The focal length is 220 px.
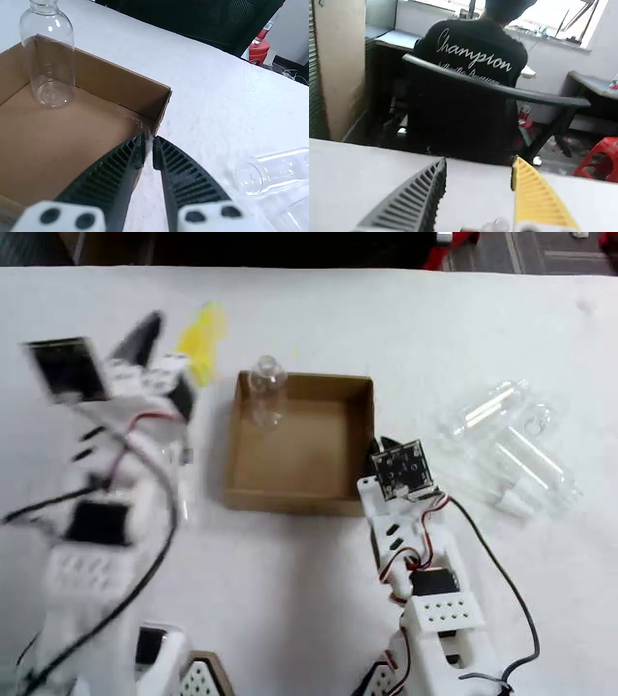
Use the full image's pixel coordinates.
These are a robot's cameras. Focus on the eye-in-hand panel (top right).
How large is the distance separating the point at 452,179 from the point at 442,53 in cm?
47.5

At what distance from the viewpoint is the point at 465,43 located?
758mm

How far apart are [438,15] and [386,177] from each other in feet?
6.221

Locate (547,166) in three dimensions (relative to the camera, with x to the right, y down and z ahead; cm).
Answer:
(68.4, 40.1, 176.9)

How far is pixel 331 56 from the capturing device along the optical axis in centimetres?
105.0

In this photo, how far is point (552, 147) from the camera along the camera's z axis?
2.059 m

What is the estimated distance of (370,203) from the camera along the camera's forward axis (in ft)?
1.219

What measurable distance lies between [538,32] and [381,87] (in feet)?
5.049

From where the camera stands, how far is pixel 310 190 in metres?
0.368

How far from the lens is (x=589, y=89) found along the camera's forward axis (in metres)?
2.039

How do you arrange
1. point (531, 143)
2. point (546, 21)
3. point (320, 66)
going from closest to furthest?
point (531, 143) < point (320, 66) < point (546, 21)

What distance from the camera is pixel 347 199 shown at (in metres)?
0.368

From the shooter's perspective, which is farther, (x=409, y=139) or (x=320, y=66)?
(x=320, y=66)

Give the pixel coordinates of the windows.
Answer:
(543, 14)

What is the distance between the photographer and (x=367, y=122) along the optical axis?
1.645 meters

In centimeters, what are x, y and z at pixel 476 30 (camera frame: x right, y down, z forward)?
(4.6, -30.3, 76.5)

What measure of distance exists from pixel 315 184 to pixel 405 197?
1.261 feet

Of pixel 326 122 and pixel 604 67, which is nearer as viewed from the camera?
pixel 326 122
